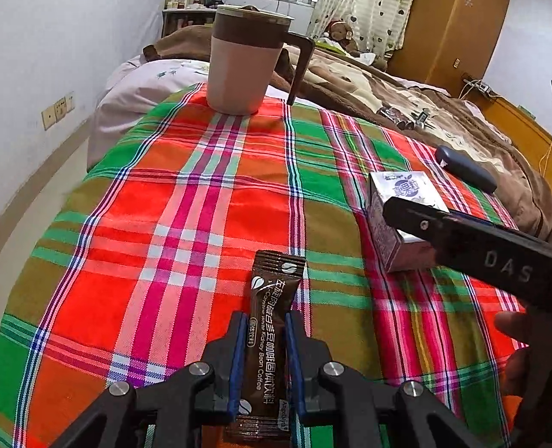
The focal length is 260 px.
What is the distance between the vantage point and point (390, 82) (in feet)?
4.889

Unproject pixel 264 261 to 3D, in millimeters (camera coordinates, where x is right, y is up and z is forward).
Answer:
(-6, -19, 130)

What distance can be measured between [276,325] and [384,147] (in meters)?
0.300

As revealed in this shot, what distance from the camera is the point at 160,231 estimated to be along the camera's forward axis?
0.148 metres

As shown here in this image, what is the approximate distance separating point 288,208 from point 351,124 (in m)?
0.234

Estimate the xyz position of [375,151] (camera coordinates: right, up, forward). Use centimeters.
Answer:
(12.4, 9.3, 30.6)

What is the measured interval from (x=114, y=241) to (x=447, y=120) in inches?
57.41

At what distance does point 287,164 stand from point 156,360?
0.189 meters

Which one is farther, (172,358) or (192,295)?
(192,295)

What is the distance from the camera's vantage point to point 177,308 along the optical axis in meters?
0.117

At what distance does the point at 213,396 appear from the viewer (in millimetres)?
62

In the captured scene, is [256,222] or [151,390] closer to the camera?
[151,390]

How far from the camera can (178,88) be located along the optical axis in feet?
1.407

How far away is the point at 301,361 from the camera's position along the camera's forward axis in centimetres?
7.6

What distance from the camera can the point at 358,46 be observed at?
2056 mm

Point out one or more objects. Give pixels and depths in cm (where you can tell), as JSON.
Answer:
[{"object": "slim brown foil coffee sachet", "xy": [266, 343], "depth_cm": 10.0}, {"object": "wooden wardrobe", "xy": [460, 19]}, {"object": "carton", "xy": [385, 235], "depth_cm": 16.8}]

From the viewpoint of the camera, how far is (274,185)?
200mm

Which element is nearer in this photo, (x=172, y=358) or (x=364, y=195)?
(x=172, y=358)
